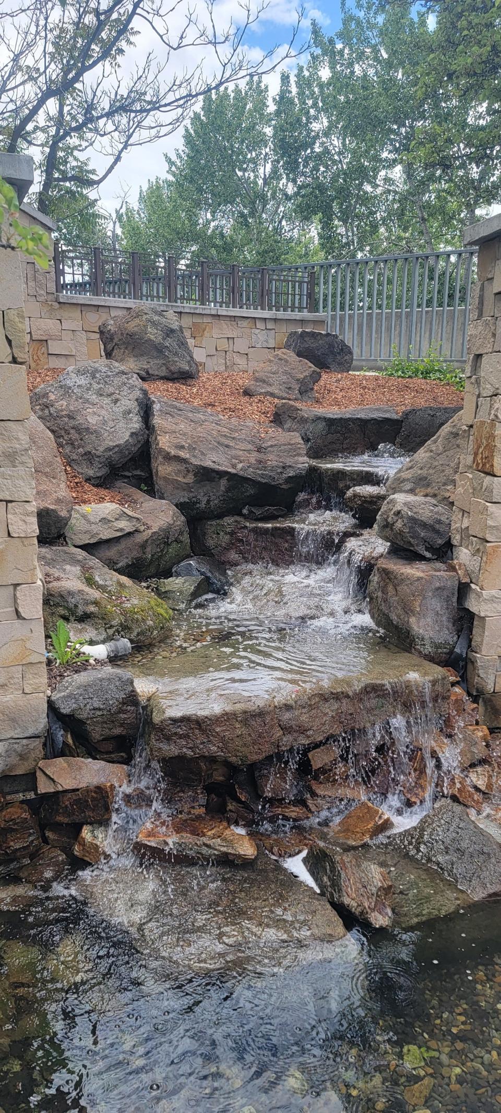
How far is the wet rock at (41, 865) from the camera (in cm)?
451.6
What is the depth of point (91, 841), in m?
4.574
